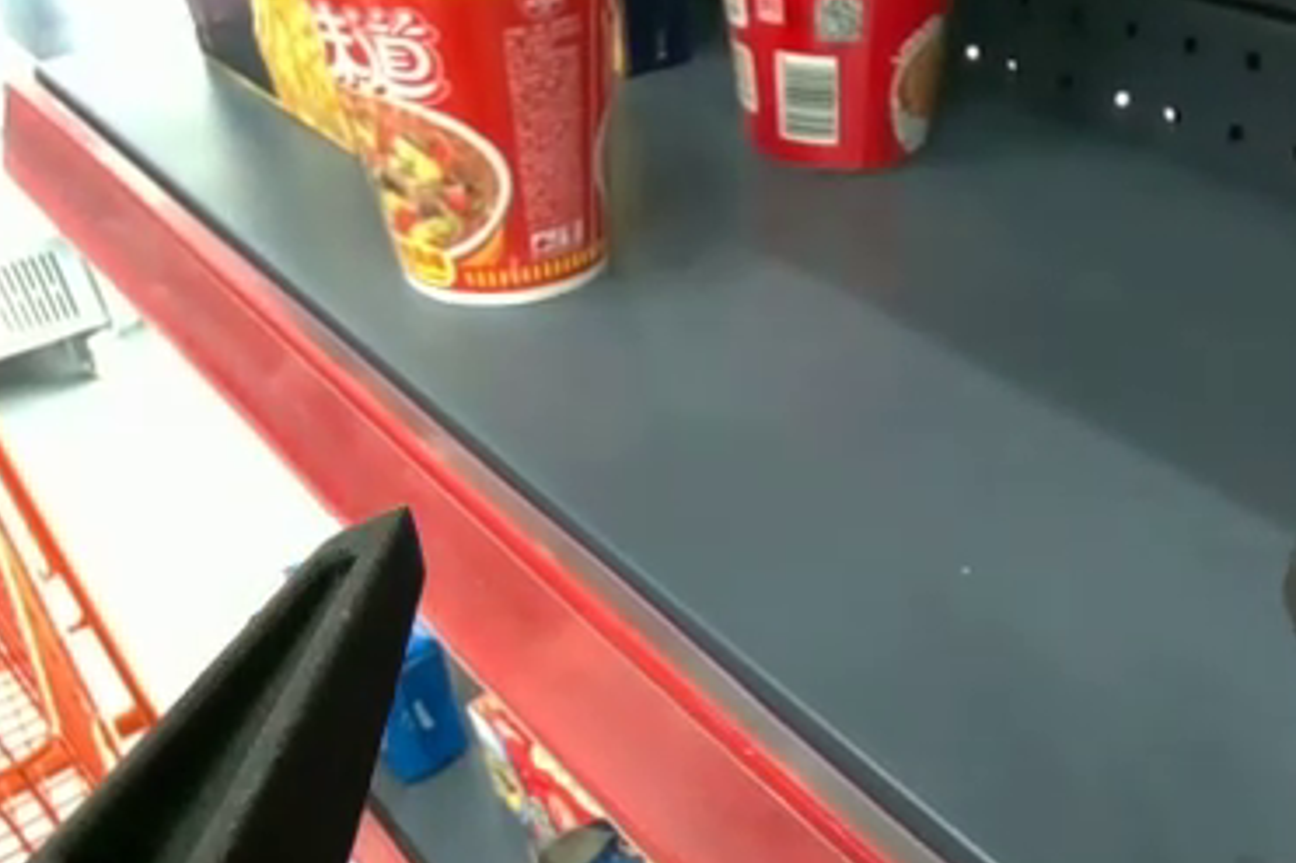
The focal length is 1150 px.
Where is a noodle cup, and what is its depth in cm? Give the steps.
Pixel: (836, 22)
Edges: (735, 64), (944, 64)
Apparent size = 944 - 735 = 209 px
Actual size ≈ 7.9 cm
Depth = focal length · actual size / apparent size = 1150 · 7.9 / 209 = 43.5 cm
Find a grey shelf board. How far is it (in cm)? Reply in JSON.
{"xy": [944, 410], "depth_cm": 32.1}
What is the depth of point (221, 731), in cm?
9.2
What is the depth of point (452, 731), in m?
0.719
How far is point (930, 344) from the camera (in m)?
0.346
